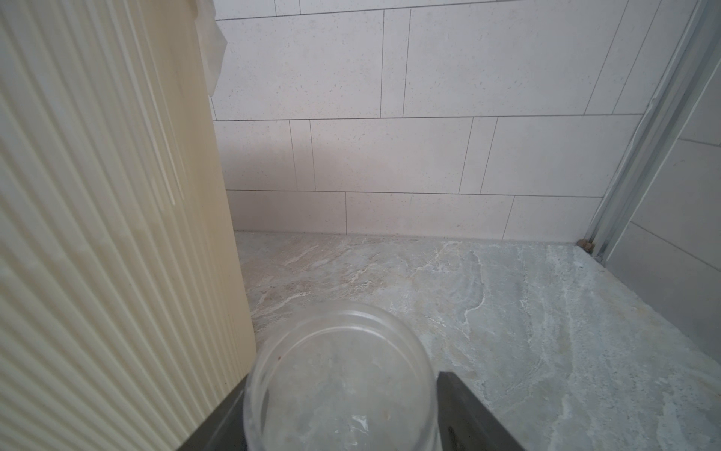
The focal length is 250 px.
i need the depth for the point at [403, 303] 34.4 centimetres
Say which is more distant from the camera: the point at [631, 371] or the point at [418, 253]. the point at [418, 253]
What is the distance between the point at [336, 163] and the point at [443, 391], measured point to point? 42.9 centimetres
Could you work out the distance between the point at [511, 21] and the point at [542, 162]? 21.2 centimetres
